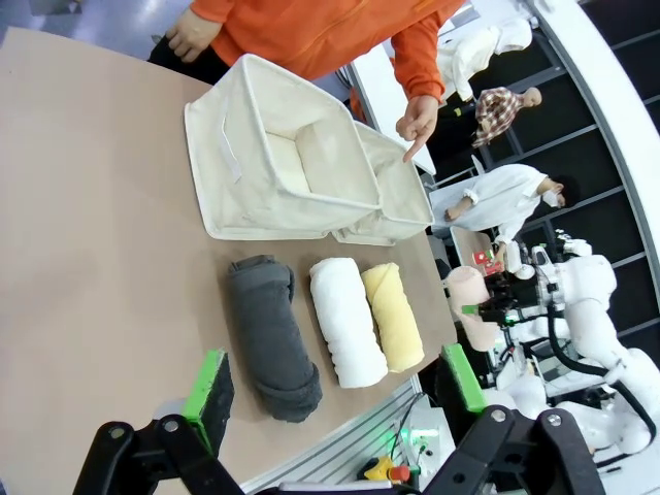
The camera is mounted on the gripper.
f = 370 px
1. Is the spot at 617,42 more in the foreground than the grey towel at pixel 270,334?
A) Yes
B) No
B)
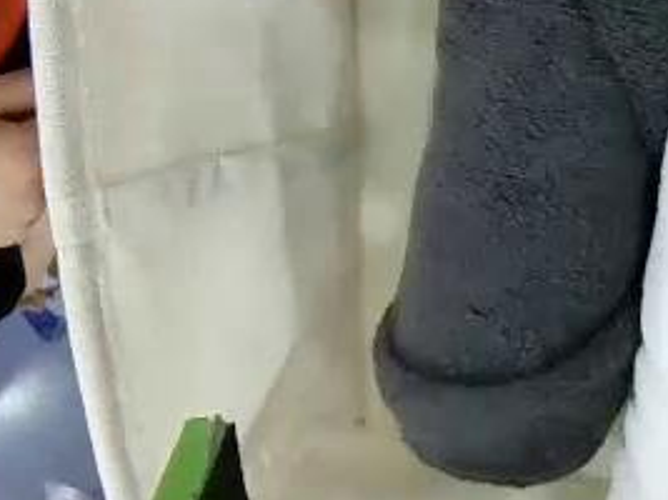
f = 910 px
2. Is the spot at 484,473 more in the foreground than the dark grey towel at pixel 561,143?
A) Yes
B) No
B)
